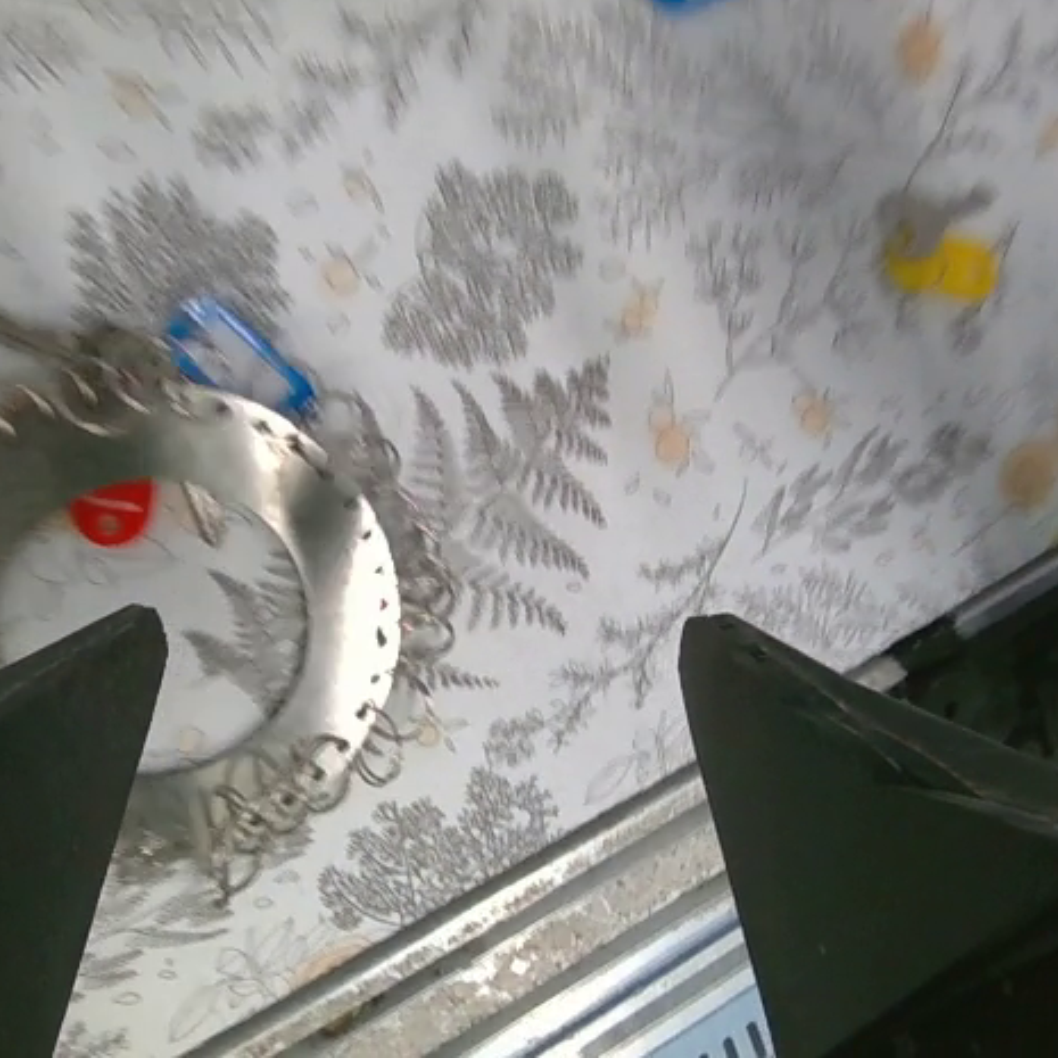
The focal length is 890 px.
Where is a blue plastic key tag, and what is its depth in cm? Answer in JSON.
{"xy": [224, 353], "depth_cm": 24.9}
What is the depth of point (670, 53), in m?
0.281
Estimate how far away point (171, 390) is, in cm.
24.4
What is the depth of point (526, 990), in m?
0.304
